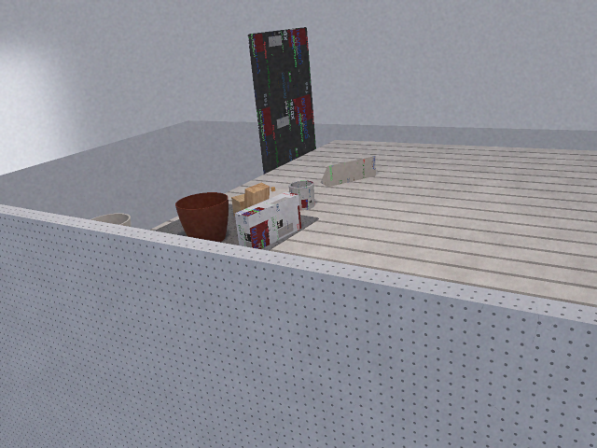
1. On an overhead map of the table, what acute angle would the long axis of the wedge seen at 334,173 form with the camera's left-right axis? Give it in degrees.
26°
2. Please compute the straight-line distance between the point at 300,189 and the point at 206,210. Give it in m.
0.235 m
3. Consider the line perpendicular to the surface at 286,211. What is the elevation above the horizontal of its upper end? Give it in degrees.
0°
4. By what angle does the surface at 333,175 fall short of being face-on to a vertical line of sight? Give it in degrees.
90°
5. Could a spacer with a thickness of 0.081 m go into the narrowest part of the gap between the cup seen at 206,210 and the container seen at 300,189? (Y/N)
Y
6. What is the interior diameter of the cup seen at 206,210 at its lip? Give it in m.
0.093 m
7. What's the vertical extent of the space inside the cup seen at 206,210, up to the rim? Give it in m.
0.073 m
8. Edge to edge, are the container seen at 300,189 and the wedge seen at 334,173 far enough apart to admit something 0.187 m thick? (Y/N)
N
